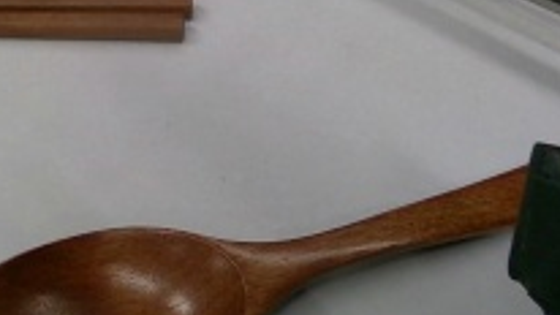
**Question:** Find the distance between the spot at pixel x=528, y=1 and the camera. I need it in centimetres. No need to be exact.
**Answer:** It's about 19 cm away.

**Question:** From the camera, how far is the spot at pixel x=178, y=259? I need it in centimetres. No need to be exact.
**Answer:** 13 cm, roughly.

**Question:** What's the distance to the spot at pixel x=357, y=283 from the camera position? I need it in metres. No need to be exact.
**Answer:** Roughly 0.14 m.

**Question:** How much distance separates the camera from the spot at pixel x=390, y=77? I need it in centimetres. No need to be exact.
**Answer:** The spot at pixel x=390, y=77 sits about 17 cm away.

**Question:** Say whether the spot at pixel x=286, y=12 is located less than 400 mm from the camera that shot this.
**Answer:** yes

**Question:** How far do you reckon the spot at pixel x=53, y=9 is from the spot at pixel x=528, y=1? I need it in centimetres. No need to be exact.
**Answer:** About 15 cm, straight-line.

